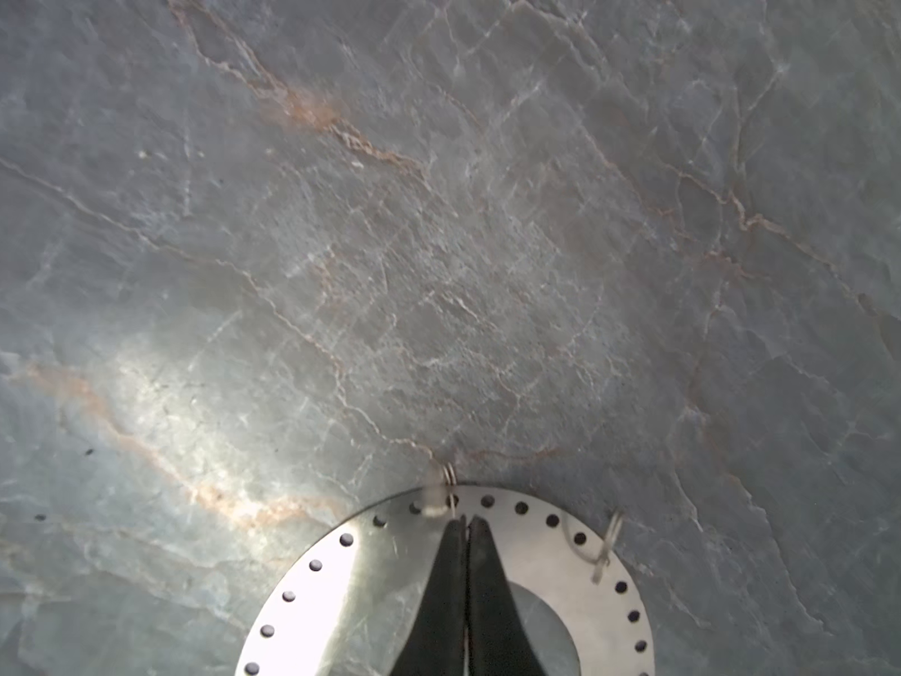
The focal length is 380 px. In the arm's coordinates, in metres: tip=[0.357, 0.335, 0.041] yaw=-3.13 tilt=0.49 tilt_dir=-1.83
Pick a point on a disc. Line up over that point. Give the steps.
Disc: at (332, 623)
Where the gripper would land: (447, 494)
Offset right in the image ~ -0.035 m
Offset up in the image ~ -0.036 m
Image right, in the arm's axes = (cos(yaw), sin(yaw)) = (cos(-3.13), sin(-3.13)) = (-1.000, -0.012)
Image up, in the arm's axes = (-sin(yaw), cos(yaw)) = (0.012, -1.000)
Move = offset right * image right + offset up * image up = -0.035 * (-1.000, -0.012) + (-0.036) * (0.012, -1.000) = (0.035, 0.036) m
New position = tip + move = (0.357, 0.335) + (0.035, 0.036) = (0.392, 0.371) m
Distance to move = sqrt(0.035**2 + 0.036**2) = 0.050 m
Lined up before moving (within 0.02 m)? 0.050 >= 0.02, so no
